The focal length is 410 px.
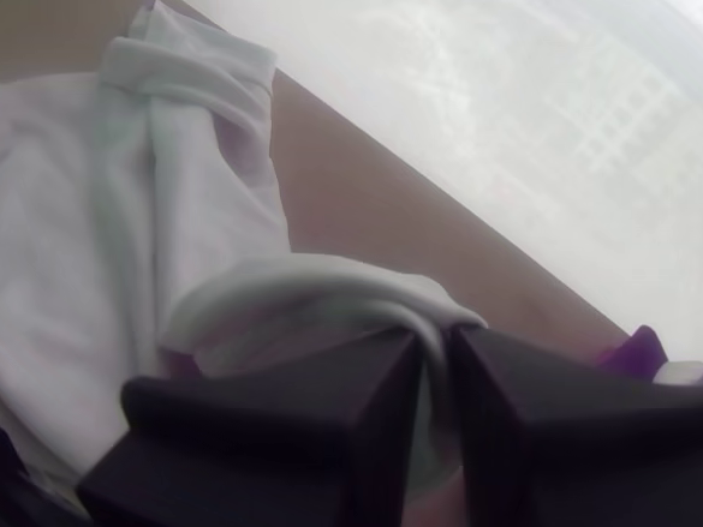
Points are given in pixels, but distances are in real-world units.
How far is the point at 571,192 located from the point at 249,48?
396mm

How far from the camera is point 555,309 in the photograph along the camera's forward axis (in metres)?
0.287

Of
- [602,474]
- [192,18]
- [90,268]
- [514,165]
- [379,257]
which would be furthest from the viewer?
[514,165]

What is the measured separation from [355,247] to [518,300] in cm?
12.5

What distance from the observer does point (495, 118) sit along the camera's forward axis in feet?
1.479

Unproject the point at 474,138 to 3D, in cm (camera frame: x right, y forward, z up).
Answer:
(15.0, 48.1, 15.6)

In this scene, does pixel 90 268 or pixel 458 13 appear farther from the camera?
pixel 458 13

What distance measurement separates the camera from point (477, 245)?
0.985 feet

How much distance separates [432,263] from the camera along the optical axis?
285 mm

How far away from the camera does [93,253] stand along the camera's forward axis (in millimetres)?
213

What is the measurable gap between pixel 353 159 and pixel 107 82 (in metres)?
0.242

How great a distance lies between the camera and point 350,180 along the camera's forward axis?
0.304m

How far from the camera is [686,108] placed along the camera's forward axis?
30.2 cm

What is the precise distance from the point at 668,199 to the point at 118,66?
59.6 cm

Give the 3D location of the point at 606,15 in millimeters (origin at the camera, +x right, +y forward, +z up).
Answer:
(252, 308, 258)

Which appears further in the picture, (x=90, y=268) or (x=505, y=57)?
(x=505, y=57)

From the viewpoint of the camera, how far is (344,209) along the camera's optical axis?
0.291m
